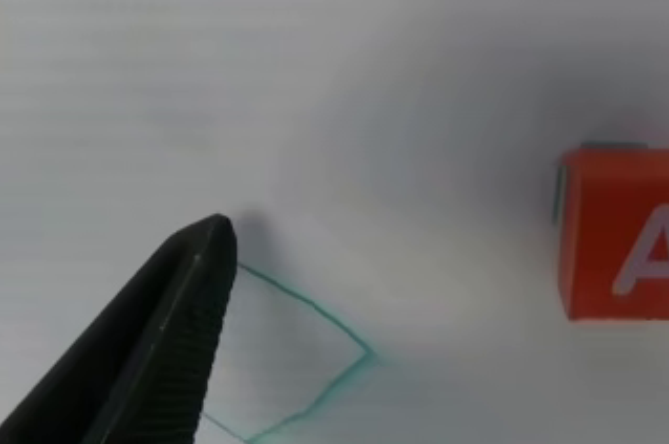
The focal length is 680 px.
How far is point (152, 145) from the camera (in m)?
0.128
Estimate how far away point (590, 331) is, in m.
0.145
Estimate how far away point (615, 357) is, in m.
0.148
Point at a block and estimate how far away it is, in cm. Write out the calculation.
Location: (655, 233)
Opposite edges: (656, 149), (656, 319)
Span in the image = 319 − 149 = 170 px
True span ≈ 3.1 cm
Distance from the camera = focal length × true span / span in the image = 680 × 3.1 / 170 = 12.4 cm
